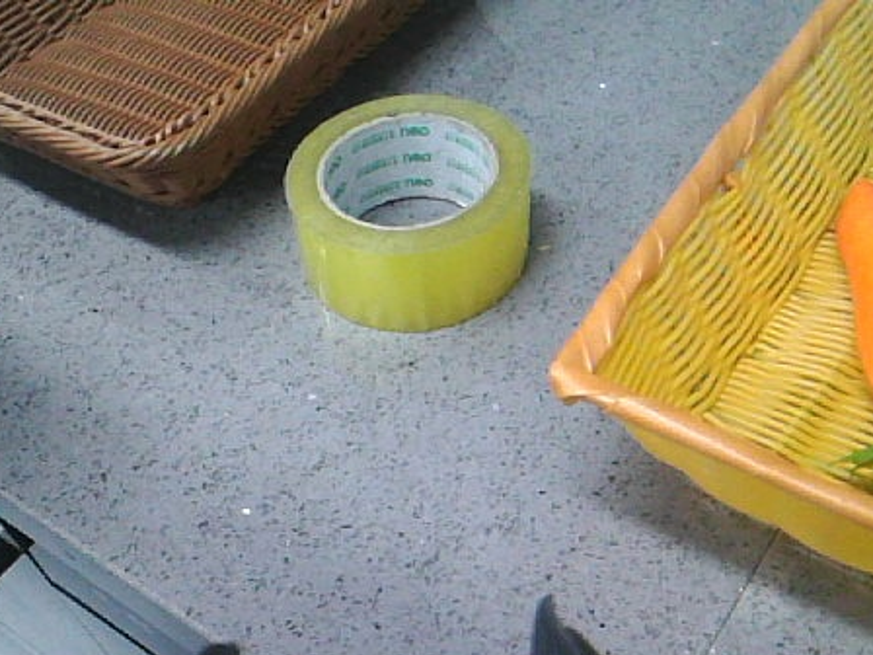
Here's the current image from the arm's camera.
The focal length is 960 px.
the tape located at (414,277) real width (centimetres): 10.4
